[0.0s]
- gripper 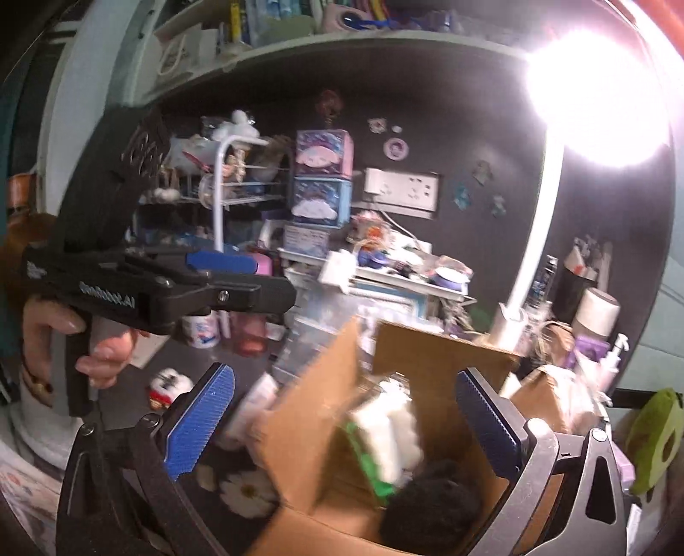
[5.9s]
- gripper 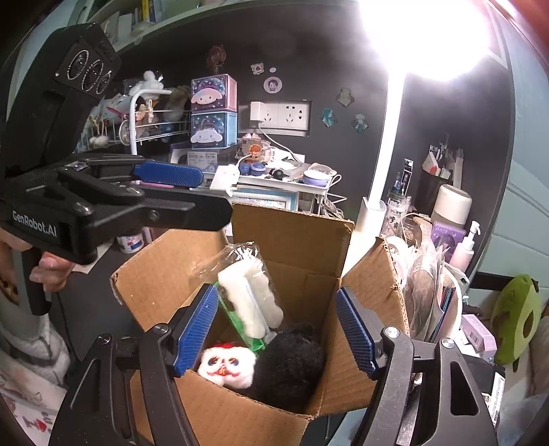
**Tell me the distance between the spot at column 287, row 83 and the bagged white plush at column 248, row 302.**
approx 0.524 meters

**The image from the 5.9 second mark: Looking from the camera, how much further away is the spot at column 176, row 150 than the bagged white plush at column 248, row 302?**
0.250 meters behind.

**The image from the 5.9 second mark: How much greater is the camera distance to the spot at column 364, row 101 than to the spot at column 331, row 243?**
Something like 0.212 meters.

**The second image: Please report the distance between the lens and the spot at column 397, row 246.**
It's roughly 0.172 meters from the lens.

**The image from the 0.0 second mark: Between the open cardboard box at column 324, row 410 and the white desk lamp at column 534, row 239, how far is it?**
They're about 0.374 meters apart.

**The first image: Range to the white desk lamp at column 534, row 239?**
0.317 meters.

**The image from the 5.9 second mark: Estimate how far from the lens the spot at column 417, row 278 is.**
It's roughly 0.125 meters from the lens.

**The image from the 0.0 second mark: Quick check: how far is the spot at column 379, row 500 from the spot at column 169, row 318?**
Around 0.245 meters, point to point.

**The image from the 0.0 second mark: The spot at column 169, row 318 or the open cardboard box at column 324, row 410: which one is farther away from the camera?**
The open cardboard box at column 324, row 410 lies farther out.

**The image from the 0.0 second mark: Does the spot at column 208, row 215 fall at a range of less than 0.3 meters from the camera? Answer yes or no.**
No

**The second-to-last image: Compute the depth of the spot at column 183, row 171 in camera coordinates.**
Around 0.383 meters.

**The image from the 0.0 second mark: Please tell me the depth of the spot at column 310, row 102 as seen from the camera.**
The spot at column 310, row 102 sits about 0.505 meters away.

